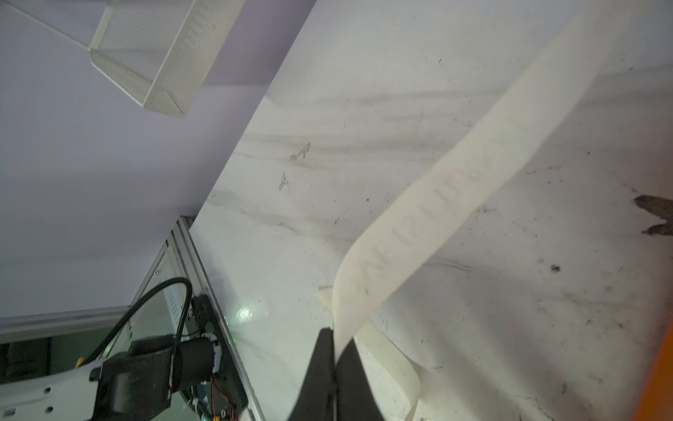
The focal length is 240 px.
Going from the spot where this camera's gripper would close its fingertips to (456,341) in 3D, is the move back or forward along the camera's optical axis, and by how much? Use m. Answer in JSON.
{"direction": "forward", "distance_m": 0.128}

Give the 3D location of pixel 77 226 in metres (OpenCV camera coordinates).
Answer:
(-0.493, 0.042, 0.457)

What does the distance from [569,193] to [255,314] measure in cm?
39.9

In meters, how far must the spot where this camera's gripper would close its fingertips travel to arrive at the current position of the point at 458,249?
0.191

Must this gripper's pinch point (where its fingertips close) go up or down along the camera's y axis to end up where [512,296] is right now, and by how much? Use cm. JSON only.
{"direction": "down", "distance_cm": 2.6}

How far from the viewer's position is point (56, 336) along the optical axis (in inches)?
21.08

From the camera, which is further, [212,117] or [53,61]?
[212,117]

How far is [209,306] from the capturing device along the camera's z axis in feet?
1.391

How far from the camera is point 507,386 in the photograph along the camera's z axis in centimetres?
19.8

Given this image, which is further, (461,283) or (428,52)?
(428,52)

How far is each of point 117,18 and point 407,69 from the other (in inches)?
15.46

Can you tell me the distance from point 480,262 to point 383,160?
0.150 meters

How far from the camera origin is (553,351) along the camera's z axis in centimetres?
18.7

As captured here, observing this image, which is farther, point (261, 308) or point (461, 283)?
point (261, 308)

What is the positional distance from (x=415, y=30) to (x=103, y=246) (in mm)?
699

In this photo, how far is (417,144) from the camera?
0.283 m

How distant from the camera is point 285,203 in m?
0.383

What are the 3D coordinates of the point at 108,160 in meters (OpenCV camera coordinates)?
(-0.404, -0.073, 0.426)

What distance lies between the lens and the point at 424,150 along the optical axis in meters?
0.277

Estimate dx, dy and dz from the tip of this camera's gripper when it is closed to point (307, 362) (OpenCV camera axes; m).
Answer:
(-0.030, 0.140, 0.208)

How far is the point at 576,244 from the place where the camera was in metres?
0.192

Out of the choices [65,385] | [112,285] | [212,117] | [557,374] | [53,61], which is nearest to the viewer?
[557,374]

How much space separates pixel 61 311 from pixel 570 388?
86.7 cm

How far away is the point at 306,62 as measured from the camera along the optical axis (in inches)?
16.76

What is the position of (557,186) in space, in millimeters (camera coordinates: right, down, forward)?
(197, -14, 206)

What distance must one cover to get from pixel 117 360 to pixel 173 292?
232mm

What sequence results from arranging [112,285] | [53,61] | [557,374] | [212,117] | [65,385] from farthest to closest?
[112,285] > [212,117] > [53,61] > [65,385] > [557,374]
